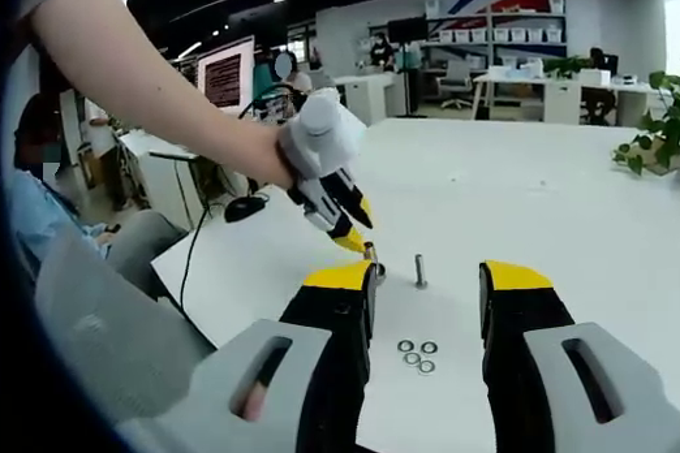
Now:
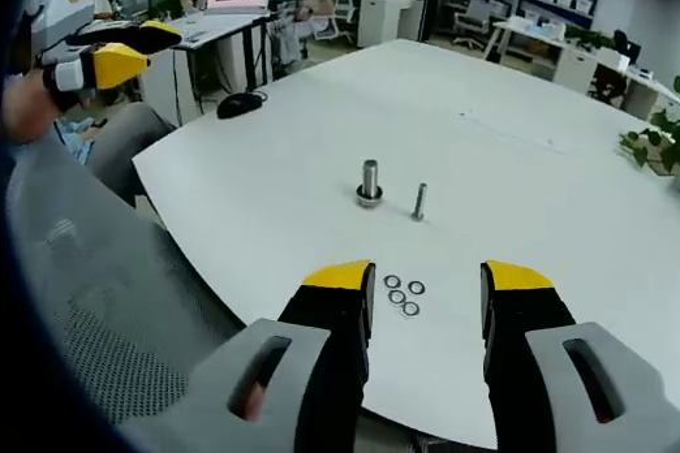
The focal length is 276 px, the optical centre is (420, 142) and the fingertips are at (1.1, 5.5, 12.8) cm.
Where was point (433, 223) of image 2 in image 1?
[436, 287]
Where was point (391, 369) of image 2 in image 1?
[405, 421]
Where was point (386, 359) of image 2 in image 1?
[400, 412]
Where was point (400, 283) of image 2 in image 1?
[413, 346]
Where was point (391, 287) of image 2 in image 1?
[405, 350]
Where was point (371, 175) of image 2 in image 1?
[370, 255]
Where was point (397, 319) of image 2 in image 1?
[413, 378]
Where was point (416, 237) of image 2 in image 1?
[422, 304]
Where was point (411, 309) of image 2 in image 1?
[426, 367]
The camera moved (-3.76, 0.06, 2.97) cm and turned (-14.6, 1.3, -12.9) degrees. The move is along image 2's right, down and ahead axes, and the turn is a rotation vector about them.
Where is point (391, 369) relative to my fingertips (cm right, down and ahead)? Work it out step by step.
Same point in image 1: (405, 421)
Lens distortion: too large to triangulate
Depth ≈ 19.1 cm
Right of the camera ≈ -2.8 cm
Down from the camera ≈ 21.2 cm
From the fingertips = (right, down, depth) - fingertips = (-2.8, 21.2, 19.1) - (1.1, 5.5, 12.8) = (-3.9, 15.7, 6.3) cm
If I closed now, would that point be between the fingertips? no
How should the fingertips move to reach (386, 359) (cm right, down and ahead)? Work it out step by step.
Same point in image 1: (400, 412)
Lens distortion: too large to triangulate
Depth ≈ 19.8 cm
Right of the camera ≈ -3.3 cm
Down from the camera ≈ 20.6 cm
From the fingertips = (right, down, depth) - fingertips = (-3.3, 20.6, 19.8) - (1.1, 5.5, 12.8) = (-4.4, 15.1, 7.0) cm
If I closed now, would that point be between the fingertips? no
